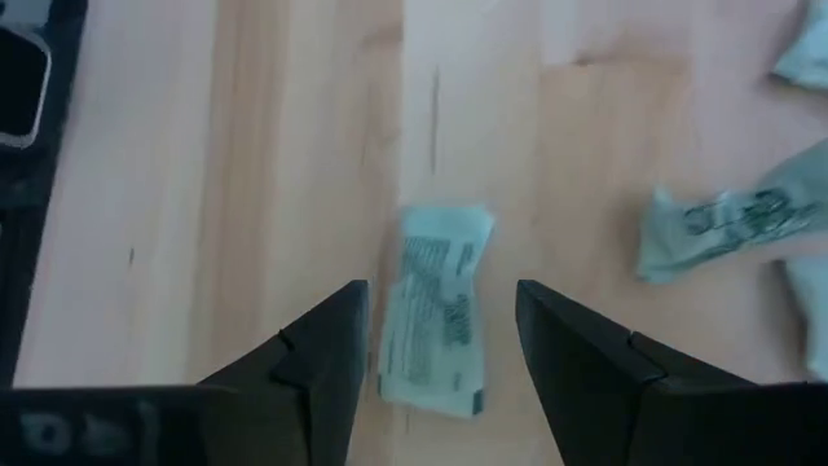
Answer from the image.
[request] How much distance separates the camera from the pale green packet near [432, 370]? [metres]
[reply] 0.116
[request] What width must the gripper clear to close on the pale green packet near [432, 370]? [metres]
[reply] 0.027
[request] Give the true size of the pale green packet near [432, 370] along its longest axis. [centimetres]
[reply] 5.8
